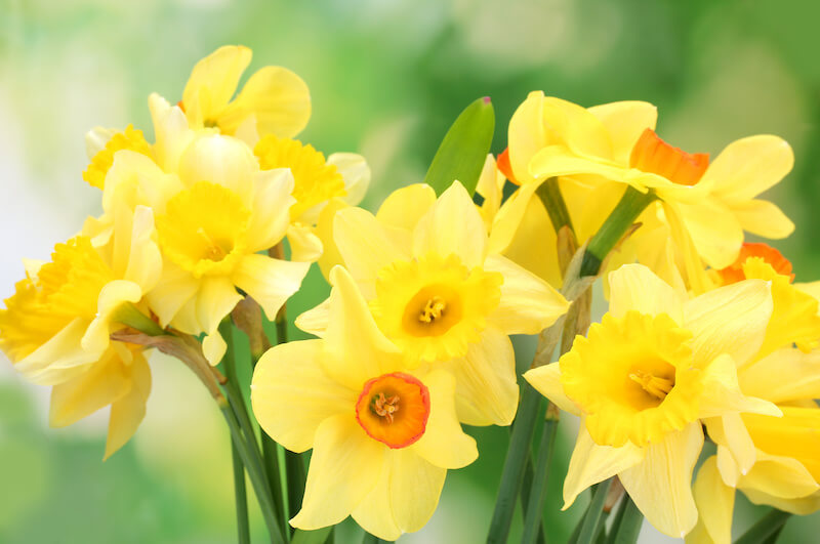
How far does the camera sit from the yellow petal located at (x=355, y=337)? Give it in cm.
The yellow petal located at (x=355, y=337) lies at roughly 35.0 cm from the camera.
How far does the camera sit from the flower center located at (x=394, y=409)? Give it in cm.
The flower center located at (x=394, y=409) lies at roughly 35.6 cm from the camera.
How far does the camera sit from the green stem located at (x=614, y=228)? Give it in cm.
The green stem located at (x=614, y=228) lies at roughly 38.2 cm from the camera.
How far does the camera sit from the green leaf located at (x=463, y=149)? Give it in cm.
The green leaf located at (x=463, y=149) lies at roughly 39.3 cm from the camera.
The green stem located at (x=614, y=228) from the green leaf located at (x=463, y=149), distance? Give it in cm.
The green stem located at (x=614, y=228) and the green leaf located at (x=463, y=149) sit about 5.5 cm from each other.
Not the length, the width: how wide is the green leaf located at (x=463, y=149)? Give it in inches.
The estimated width of the green leaf located at (x=463, y=149) is 0.6 in.
